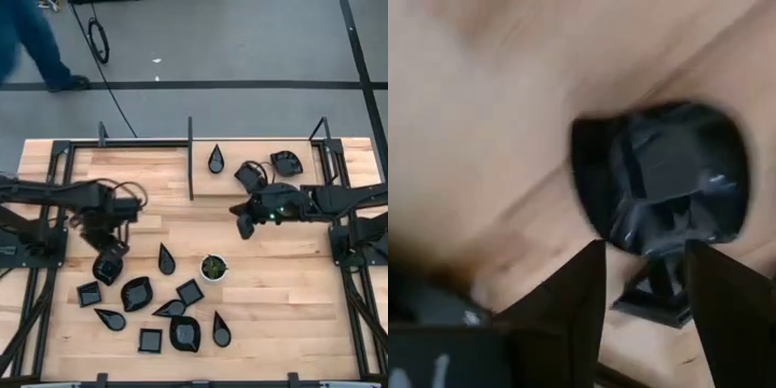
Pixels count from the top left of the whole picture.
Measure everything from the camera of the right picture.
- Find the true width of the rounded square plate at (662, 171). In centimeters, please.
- Probably around 8.1 cm.
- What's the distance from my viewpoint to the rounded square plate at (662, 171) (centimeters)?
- Maybe 16.3 cm.
